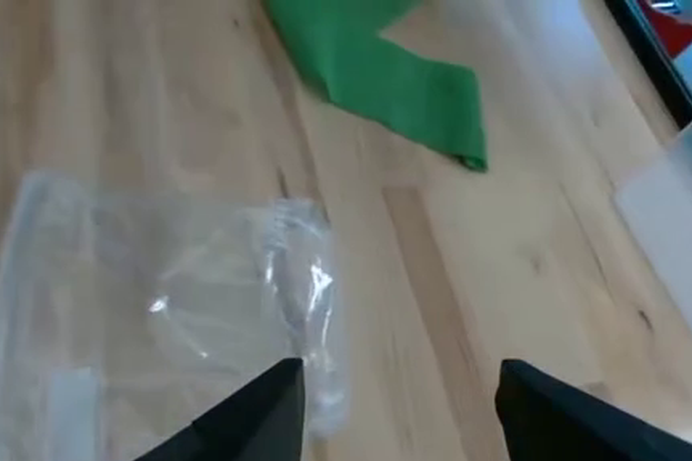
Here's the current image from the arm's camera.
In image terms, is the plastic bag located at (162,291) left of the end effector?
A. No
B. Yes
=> B. Yes
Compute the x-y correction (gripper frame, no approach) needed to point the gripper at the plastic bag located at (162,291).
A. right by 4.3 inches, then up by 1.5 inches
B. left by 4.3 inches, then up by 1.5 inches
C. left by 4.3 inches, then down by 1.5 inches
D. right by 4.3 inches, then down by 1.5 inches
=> C. left by 4.3 inches, then down by 1.5 inches
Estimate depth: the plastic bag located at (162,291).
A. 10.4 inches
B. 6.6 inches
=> A. 10.4 inches
